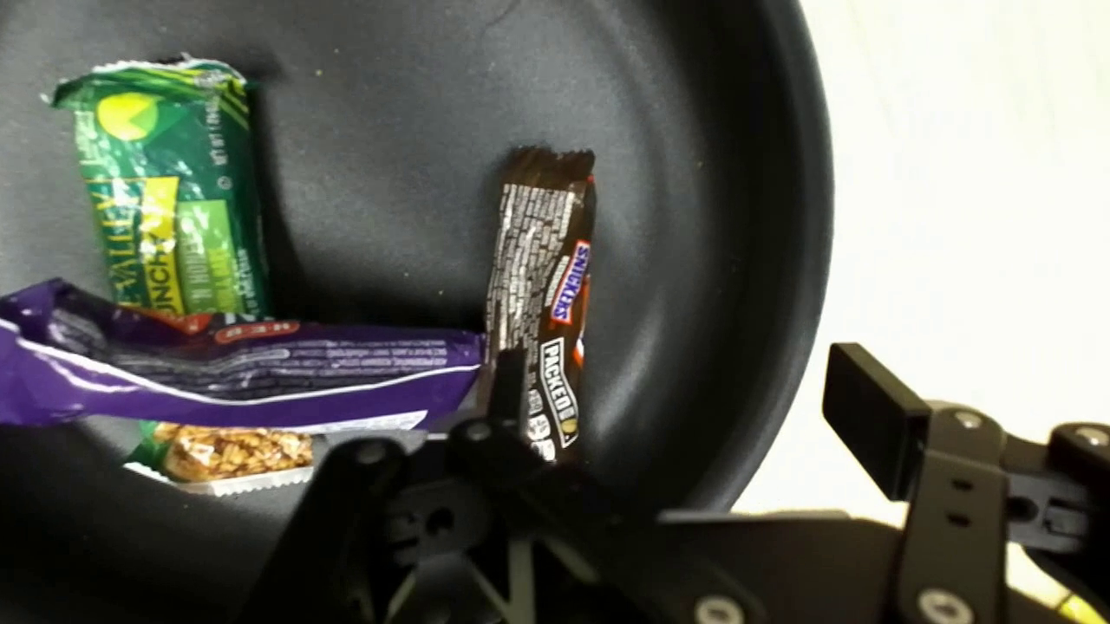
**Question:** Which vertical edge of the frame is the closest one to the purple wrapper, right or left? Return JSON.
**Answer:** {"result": "left"}

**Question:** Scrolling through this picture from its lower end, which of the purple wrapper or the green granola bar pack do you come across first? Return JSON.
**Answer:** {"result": "the purple wrapper"}

